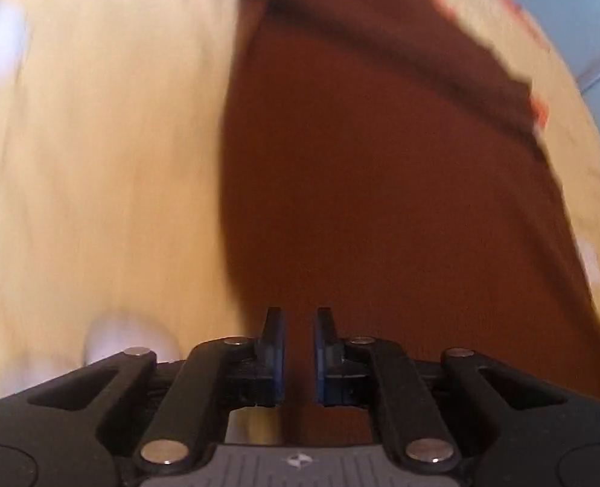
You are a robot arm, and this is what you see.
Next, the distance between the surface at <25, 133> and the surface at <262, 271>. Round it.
My estimate is 0.13 m.
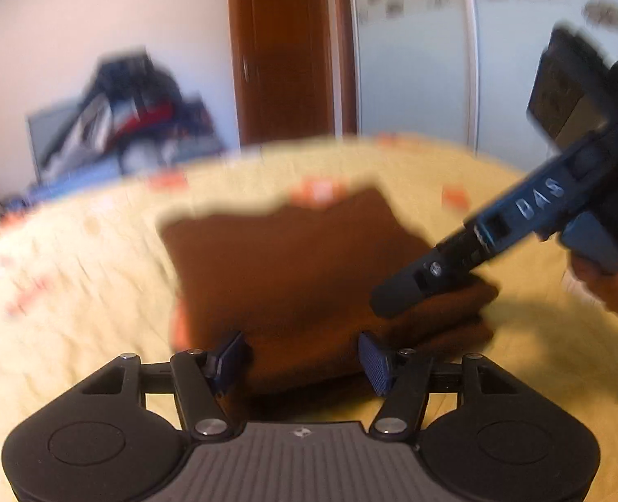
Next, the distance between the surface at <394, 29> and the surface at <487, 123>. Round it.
My estimate is 0.64 m.
